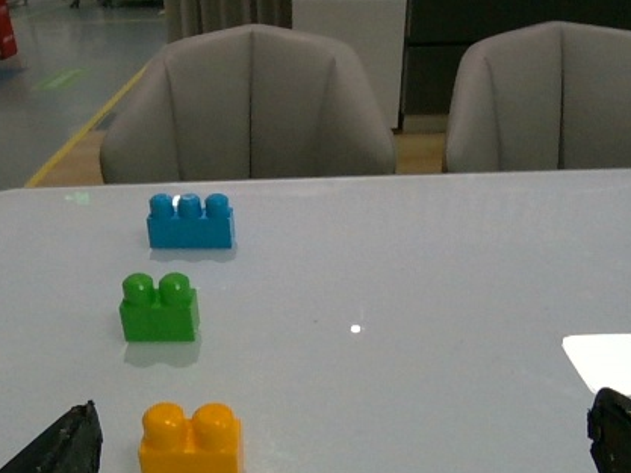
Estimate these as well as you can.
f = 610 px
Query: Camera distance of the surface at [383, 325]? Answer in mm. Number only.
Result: 570
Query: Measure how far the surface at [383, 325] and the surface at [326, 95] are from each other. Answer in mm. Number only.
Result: 549
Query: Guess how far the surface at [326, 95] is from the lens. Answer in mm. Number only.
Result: 1017
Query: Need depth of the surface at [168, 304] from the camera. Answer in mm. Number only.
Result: 525
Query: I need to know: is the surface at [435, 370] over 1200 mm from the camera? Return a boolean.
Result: False
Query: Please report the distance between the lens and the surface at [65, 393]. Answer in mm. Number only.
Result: 481
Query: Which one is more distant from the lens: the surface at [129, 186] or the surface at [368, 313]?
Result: surface at [129, 186]
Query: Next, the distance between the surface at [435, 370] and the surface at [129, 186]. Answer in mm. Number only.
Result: 568
